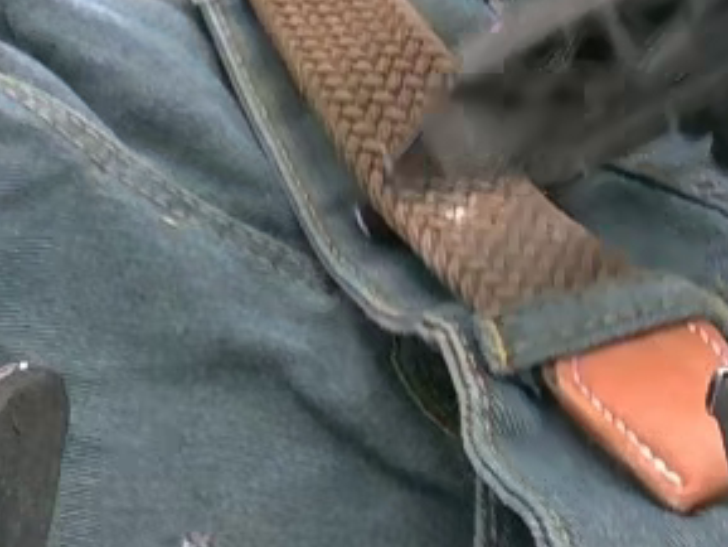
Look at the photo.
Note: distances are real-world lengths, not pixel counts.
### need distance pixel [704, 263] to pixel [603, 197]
25 mm

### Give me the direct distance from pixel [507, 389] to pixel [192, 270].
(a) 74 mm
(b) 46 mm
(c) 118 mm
a

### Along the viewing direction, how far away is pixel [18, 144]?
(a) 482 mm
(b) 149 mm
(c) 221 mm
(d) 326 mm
c

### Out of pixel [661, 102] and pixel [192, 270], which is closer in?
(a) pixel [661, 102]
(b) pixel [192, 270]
a

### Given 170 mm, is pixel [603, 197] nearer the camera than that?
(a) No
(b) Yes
a

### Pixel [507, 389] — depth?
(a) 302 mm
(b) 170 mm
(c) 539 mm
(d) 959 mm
b

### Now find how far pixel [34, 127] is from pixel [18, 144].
6 mm

